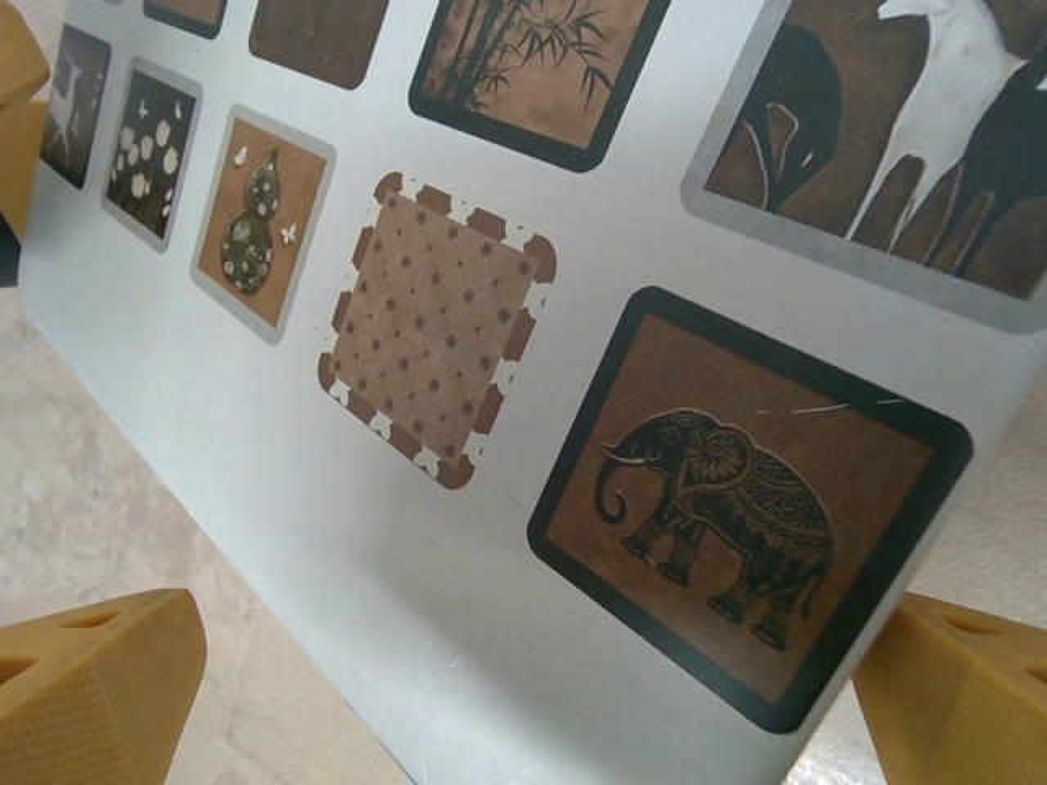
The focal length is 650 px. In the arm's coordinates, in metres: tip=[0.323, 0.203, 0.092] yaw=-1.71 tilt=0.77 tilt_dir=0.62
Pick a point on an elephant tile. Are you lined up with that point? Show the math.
Elephant tile: pixel (736, 509)
Spot straight below the gripper: (524, 620)
Offset right in the image ≈ 0.032 m
Offset up in the image ≈ 0.019 m
Image right, in the arm's axes = (cos(yaw), sin(yaw)) = (cos(-1.71), sin(-1.71)) = (-0.139, -0.990)
Image up, in the arm's axes = (-sin(yaw), cos(yaw)) = (0.990, -0.139)
Move = offset right × image right + offset up × image up = 0.032 × (-0.139, -0.990) + 0.019 × (0.990, -0.139) = (0.014, -0.034) m
New position = tip + move = (0.323, 0.203) + (0.014, -0.034) = (0.337, 0.169) m
Distance to move = √(0.014² + (-0.034)²) = 0.037 m
Lined up (within 0.02 m)? 0.037 ≥ 0.02, so no
